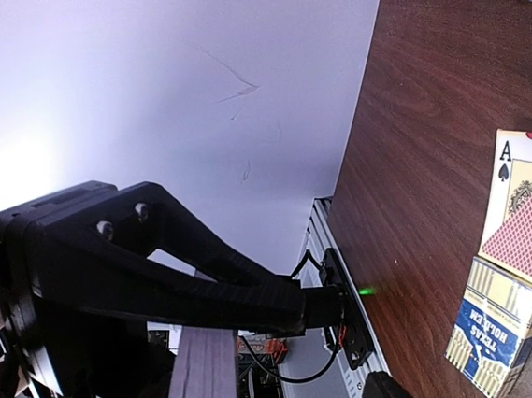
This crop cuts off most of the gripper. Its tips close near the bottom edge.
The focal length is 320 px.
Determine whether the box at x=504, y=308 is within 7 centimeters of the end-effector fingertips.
no
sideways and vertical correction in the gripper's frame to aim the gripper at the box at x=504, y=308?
15.3 centimeters right, then 3.4 centimeters down
